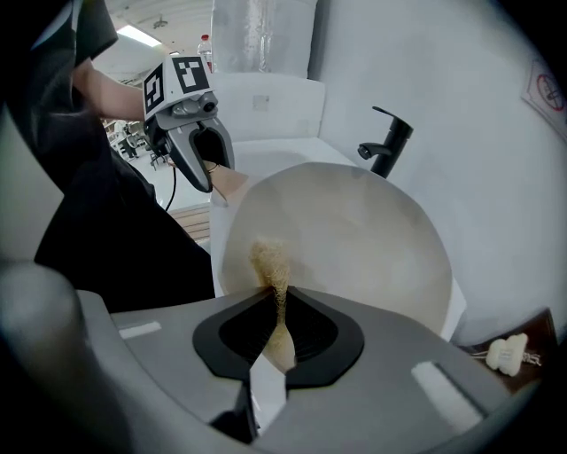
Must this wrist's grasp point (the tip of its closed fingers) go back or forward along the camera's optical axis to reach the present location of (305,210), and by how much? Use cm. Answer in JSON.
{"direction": "forward", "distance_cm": 12.9}

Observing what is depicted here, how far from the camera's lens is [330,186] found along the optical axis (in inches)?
9.41

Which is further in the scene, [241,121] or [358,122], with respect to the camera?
[241,121]

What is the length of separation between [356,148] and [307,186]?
29.5 cm

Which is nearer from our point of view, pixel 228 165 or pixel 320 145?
pixel 228 165

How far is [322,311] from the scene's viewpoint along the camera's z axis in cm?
6.2

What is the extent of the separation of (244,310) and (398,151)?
32.5 cm

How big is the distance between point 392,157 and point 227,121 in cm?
49.1

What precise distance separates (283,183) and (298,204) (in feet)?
0.149

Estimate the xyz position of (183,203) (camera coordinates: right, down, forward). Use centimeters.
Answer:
(-111.8, -21.8, 127.3)

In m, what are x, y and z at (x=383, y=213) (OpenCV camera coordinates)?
(0.188, -0.019, 0.221)

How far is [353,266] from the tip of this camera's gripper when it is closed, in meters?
0.163

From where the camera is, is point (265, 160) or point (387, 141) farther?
point (265, 160)

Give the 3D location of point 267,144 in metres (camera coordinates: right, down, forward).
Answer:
(-0.062, -0.280, 0.432)

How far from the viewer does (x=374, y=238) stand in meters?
0.223

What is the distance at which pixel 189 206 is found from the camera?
132.2cm

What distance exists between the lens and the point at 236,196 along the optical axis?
18.5cm

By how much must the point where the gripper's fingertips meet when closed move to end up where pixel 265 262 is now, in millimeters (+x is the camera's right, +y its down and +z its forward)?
(-10, -18, 6)

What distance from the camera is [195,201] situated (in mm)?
1323

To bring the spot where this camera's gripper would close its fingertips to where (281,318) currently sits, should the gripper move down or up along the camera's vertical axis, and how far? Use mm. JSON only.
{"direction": "down", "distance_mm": 26}

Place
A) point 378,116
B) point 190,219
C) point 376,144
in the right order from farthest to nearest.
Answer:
1. point 190,219
2. point 378,116
3. point 376,144

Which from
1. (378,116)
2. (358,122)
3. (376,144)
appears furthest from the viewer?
(358,122)

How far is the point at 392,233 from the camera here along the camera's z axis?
21.2cm

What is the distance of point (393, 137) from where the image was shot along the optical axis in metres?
0.180

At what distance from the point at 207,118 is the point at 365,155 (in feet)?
0.851

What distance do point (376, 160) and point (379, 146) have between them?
0.201ft

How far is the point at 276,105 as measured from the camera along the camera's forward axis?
38.2 centimetres
